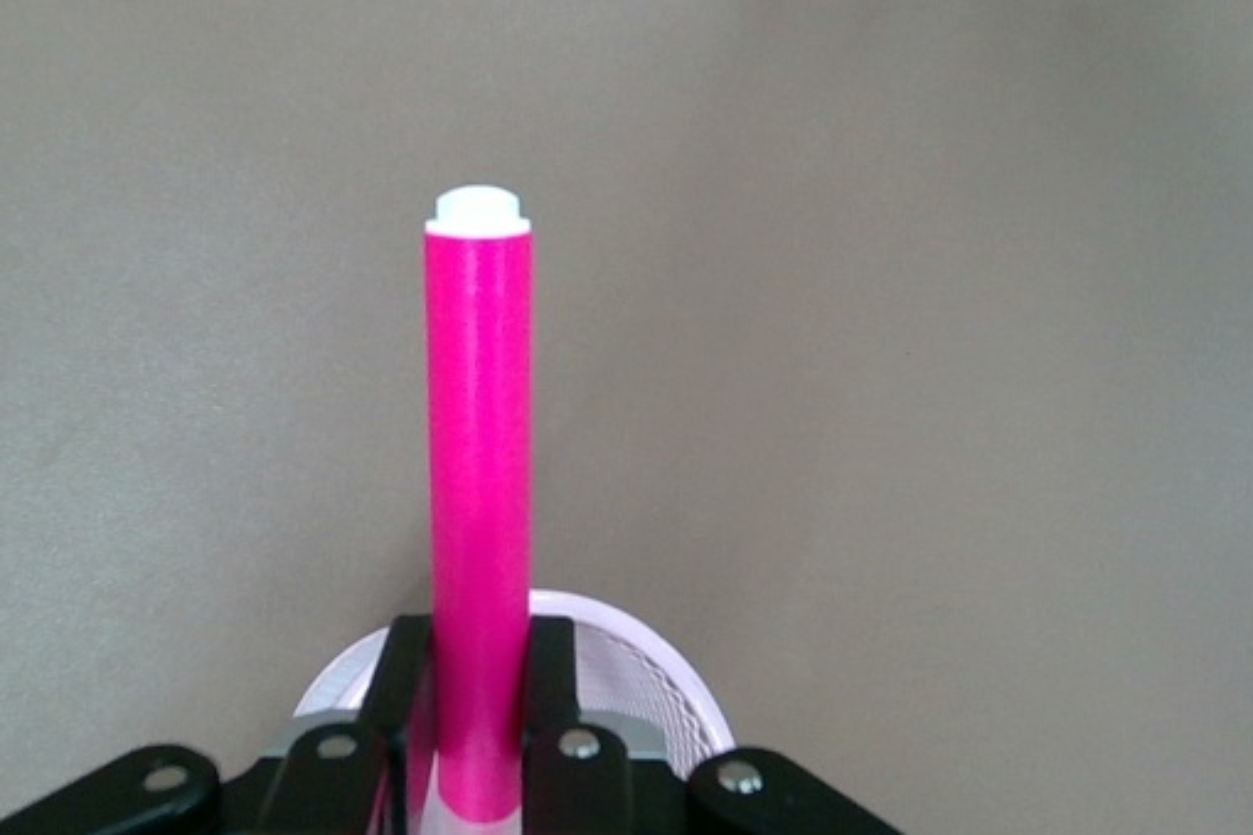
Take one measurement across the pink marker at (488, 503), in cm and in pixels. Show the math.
True size ≈ 1.4 cm
Opposite edges: (432, 503), (528, 503)
Apparent size = 528 - 432 = 96 px
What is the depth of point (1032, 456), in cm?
35.7
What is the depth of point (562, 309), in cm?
31.6
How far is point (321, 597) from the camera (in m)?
0.26
